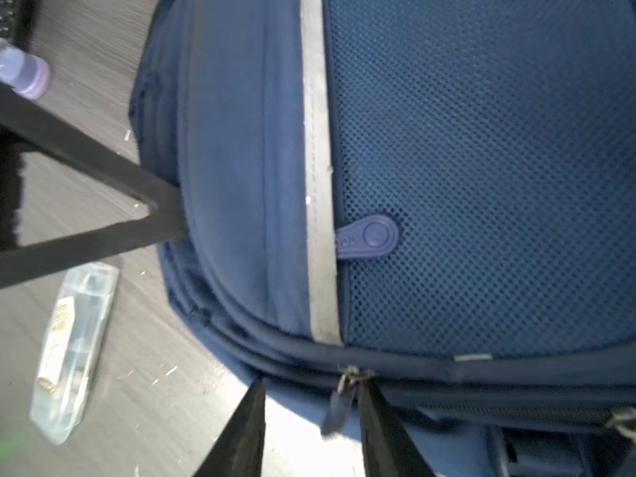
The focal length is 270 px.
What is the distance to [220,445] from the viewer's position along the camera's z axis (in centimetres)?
6.6

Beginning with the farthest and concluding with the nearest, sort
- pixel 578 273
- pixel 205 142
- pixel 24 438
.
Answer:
pixel 24 438 → pixel 205 142 → pixel 578 273

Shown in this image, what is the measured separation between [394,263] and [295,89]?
0.069 m

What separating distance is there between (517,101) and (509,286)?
54mm

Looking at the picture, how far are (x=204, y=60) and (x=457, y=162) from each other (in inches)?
4.07

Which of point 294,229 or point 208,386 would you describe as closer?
point 294,229

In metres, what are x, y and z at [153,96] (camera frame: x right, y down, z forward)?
(-0.074, -0.060, 0.120)

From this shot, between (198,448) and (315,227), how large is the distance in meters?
0.210

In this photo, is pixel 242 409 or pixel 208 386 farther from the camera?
pixel 208 386

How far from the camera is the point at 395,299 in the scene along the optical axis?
8.7 centimetres

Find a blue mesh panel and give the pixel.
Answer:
(506,165)

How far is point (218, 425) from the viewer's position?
0.655 feet

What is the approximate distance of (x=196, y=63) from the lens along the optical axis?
0.107 m

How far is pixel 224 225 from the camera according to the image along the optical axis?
0.097m

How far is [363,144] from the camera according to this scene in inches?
3.73

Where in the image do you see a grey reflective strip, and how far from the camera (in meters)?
(320, 165), 0.091 meters

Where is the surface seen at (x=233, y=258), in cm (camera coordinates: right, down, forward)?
(-3.0, 0.7, 9.5)

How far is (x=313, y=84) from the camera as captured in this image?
9.8 cm

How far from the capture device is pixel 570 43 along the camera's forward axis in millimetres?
83
